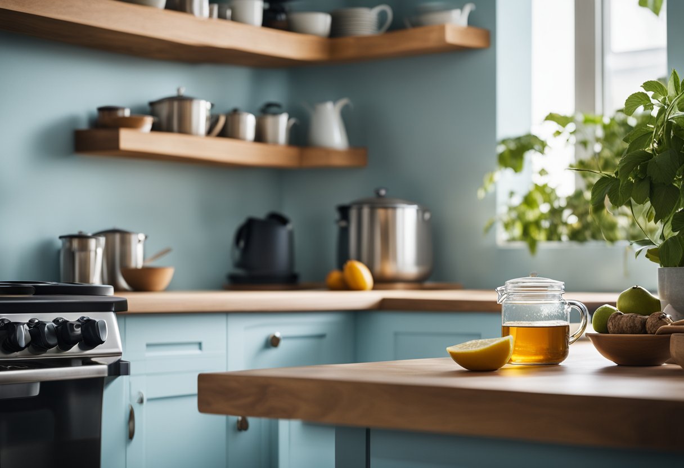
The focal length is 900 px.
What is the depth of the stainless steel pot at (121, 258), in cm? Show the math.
Opposite edges: (120, 229), (120, 291)
Actual size ≈ 20.5 cm
Size in the image = 291 − 229 = 62 px
Distance = focal length × actual size / size in the image = 900 × 20.5 / 62 = 297.6 cm
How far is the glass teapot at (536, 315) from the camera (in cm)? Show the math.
Opposite edges: (501, 320), (589, 320)
Actual size ≈ 12.5 cm
Size in the image = 589 − 501 = 88 px
Distance = focal length × actual size / size in the image = 900 × 12.5 / 88 = 127.8 cm
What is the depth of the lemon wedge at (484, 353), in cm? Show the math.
Opposite edges: (446, 351), (514, 343)
Actual size ≈ 8.8 cm
Size in the image = √((514 − 446)² + (351 − 343)²) = 68 px
Distance = focal length × actual size / size in the image = 900 × 8.8 / 68 = 116.5 cm
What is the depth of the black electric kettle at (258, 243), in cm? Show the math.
Opposite edges: (271, 212), (271, 283)
Actual size ≈ 26.6 cm
Size in the image = 283 − 212 = 71 px
Distance = focal length × actual size / size in the image = 900 × 26.6 / 71 = 337.2 cm
